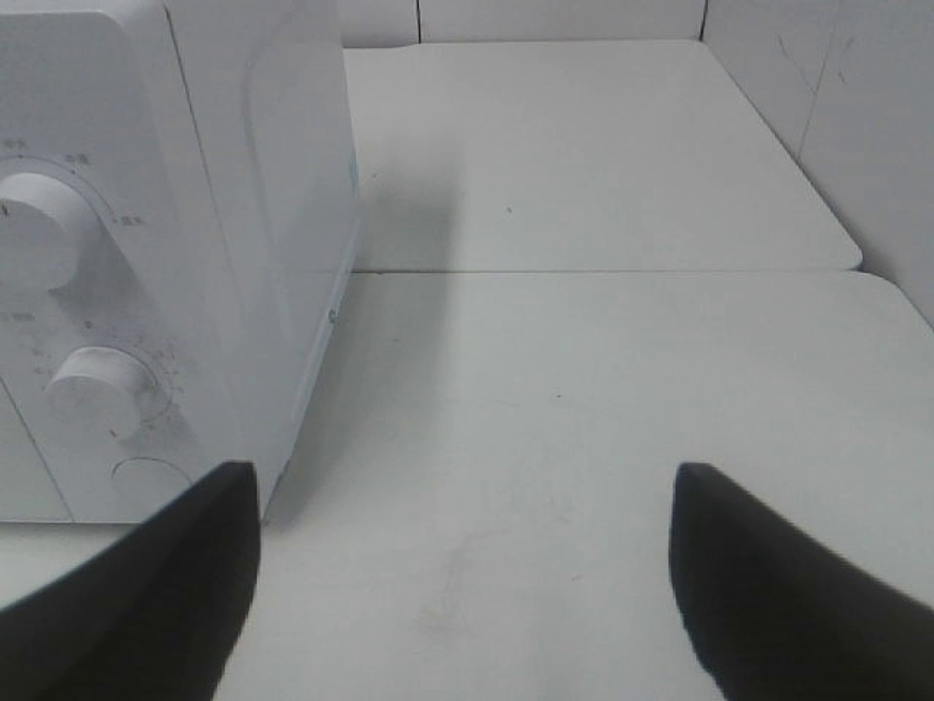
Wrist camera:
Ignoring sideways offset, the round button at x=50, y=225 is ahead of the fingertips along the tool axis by 5.3 inches.
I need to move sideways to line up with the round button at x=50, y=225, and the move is 5.2 inches left.
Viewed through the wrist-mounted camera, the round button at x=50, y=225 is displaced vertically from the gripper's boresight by 0.6 inches up.
